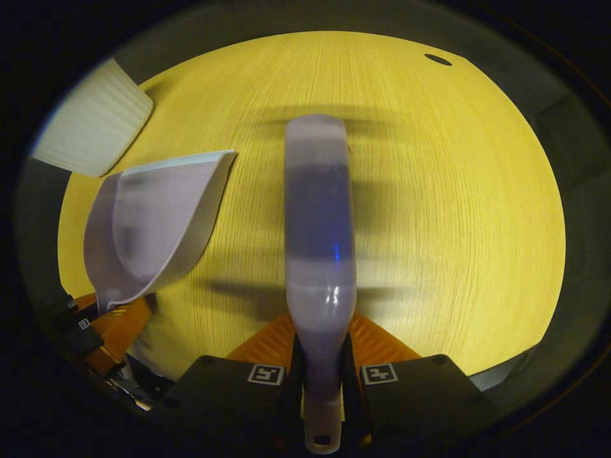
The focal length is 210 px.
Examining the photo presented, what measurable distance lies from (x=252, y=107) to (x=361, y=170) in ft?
0.426

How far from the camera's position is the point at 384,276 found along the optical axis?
0.124 m

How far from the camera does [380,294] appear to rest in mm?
123

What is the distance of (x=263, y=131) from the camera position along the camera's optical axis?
0.503ft

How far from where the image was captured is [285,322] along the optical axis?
0.110m

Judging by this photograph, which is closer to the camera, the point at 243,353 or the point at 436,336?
the point at 243,353

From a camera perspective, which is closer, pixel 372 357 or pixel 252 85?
pixel 372 357

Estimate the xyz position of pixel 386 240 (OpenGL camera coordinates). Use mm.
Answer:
(54, -8, -127)

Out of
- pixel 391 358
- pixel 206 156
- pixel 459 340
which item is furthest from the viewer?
pixel 206 156

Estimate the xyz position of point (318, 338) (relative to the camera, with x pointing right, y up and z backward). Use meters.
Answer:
(0.006, -0.061, -0.086)

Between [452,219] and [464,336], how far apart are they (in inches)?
4.38

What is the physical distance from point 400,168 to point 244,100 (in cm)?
17.0

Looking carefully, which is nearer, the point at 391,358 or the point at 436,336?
the point at 391,358

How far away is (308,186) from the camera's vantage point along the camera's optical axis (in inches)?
3.74

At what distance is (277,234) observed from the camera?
0.140 metres

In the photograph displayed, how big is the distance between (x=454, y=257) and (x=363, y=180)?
9.1 cm

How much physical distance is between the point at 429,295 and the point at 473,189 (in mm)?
100

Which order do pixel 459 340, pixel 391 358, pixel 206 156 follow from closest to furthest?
pixel 391 358
pixel 459 340
pixel 206 156

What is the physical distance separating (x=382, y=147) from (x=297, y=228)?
0.102 metres

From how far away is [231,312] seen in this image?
13.7 cm

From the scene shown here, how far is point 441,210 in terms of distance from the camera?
0.121 meters

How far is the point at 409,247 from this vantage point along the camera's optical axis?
123 mm

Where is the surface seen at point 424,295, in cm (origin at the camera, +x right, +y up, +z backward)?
(8.2, -5.2, -11.6)
